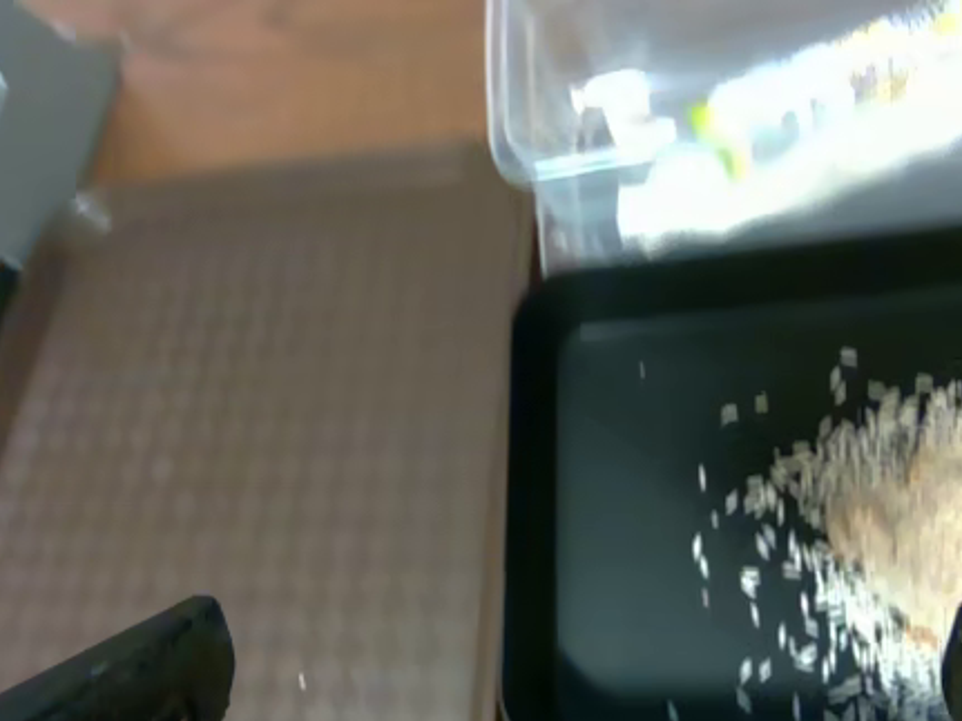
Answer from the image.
1. Along the gripper's axis, how far is the black tray seen at (652, 344) ahead of the jaws? (in cm) Roughly is fine.
Approx. 23 centimeters.
2. what sideways move puts the gripper in line with the black tray seen at (652, 344)? (in cm) Roughly is fine.
Best guess: 3 centimeters to the right.
